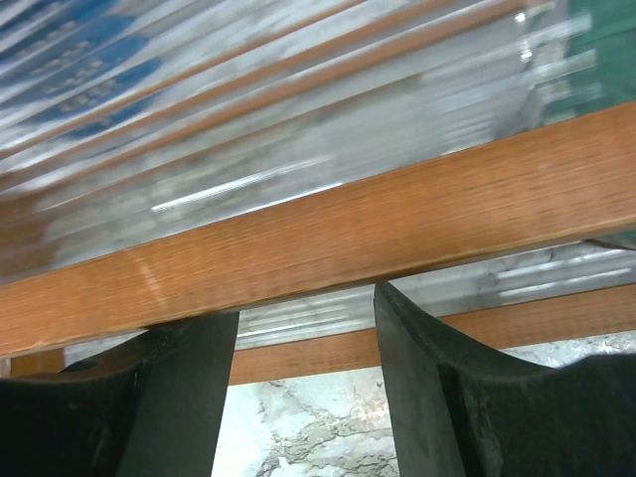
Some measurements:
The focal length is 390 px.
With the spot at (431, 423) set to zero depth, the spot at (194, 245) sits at 2.7 cm.
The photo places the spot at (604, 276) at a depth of 19.1 cm.
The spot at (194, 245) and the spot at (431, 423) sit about 6.7 cm from each other.
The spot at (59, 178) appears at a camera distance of 29.2 cm.
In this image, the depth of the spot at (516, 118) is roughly 20.7 cm.
